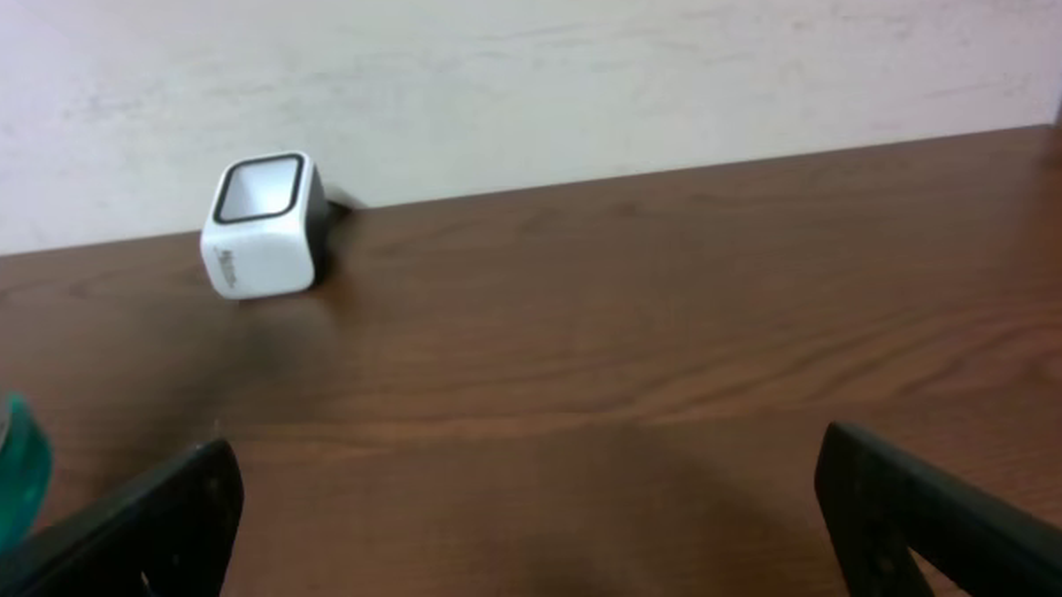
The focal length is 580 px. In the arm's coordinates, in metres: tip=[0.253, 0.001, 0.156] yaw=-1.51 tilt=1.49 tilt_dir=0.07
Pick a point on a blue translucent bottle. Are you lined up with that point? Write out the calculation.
Blue translucent bottle: at (0, 440)
Spot straight below the gripper: below the image
Error right in the image: about -0.212 m
Error up in the image: about 0.094 m
Image right, in the arm's axes = (cos(yaw), sin(yaw)) = (cos(-1.51), sin(-1.51)) = (0.061, -0.998)
Image up, in the arm's axes = (-sin(yaw), cos(yaw)) = (0.998, 0.061)
Move = error right * image right + error up * image up = -0.212 * (0.061, -0.998) + 0.094 * (0.998, 0.061) = (0.081, 0.217) m
New position = tip + move = (0.253, 0.001) + (0.081, 0.217) = (0.334, 0.218) m
Distance to move = sqrt(0.081^2 + 0.217^2) = 0.232 m
Lined up (within 0.02 m)? 0.232 >= 0.02, so no
